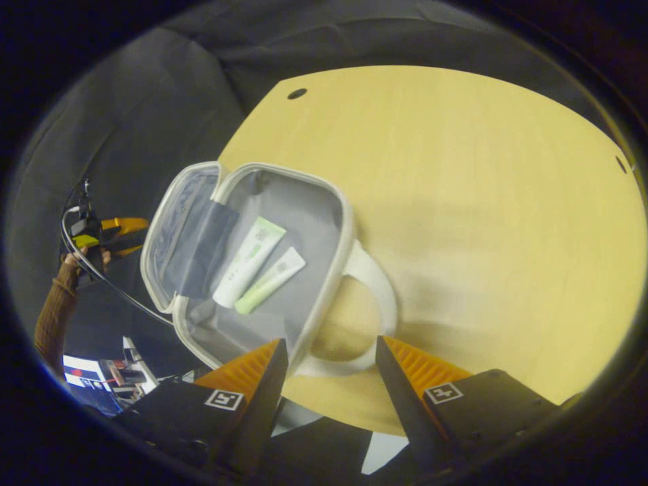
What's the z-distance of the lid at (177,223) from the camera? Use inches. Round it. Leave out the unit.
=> 14
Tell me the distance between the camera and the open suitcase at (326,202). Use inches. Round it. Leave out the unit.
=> 10
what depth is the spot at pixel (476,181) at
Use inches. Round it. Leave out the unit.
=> 8
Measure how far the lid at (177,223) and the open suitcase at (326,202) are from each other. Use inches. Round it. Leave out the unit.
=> 12
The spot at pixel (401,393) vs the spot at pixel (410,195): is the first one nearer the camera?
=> yes
